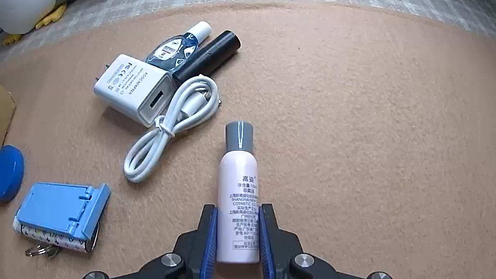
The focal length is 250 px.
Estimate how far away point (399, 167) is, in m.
0.13
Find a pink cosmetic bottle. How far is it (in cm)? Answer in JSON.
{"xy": [239, 201], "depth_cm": 10.9}
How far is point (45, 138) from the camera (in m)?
0.17
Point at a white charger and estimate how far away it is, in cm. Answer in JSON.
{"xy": [132, 89], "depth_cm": 14.2}
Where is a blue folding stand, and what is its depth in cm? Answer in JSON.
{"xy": [62, 210], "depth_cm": 12.6}
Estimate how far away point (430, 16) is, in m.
0.18
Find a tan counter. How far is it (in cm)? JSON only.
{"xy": [379, 108], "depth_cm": 14.5}
